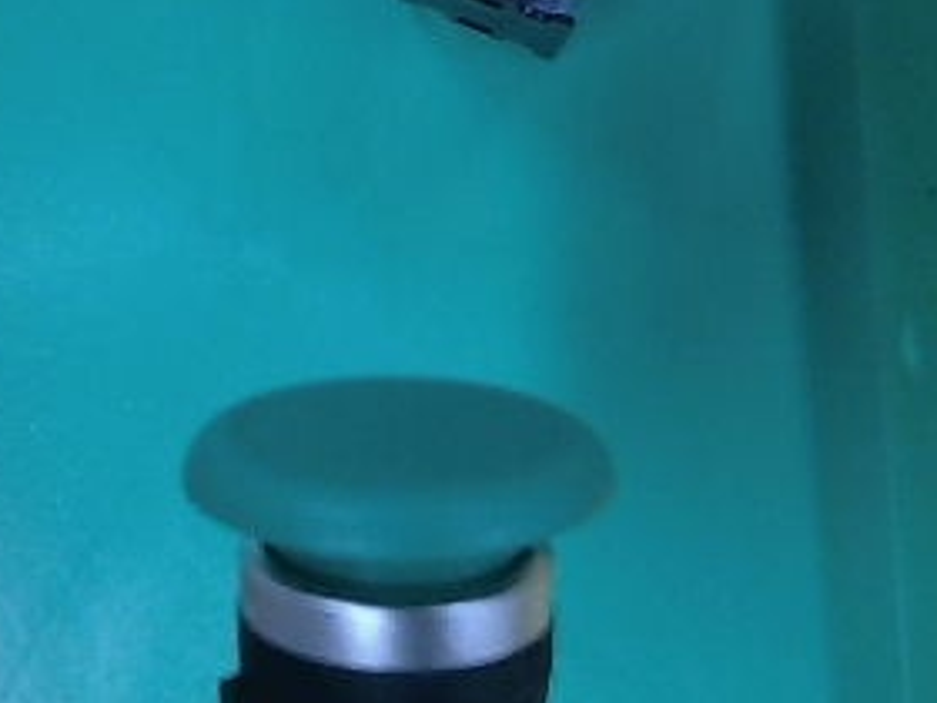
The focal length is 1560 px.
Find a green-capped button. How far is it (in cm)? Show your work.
Position in the image: (386, 487)
Edges: (185, 488), (610, 488)
Span in pixels = 610 − 185 = 425 px
Actual span ≈ 4.0 cm
Depth = focal length × actual span / span in pixels = 1560 × 4.0 / 425 = 14.7 cm
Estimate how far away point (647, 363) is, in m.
0.268
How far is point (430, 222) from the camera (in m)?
0.271
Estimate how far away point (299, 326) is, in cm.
27.3
